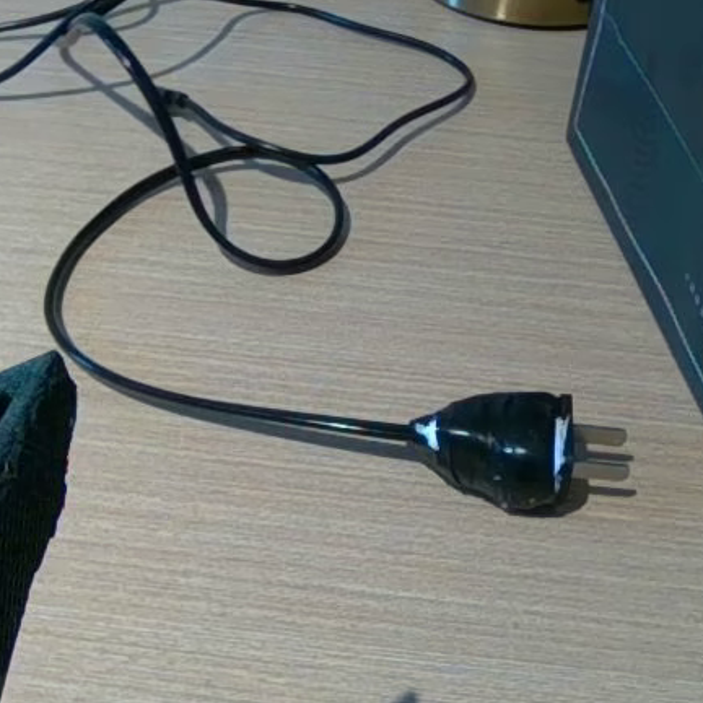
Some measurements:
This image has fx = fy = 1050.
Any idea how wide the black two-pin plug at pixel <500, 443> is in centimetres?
3.2 centimetres
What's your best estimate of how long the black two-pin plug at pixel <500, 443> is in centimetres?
4.5 centimetres
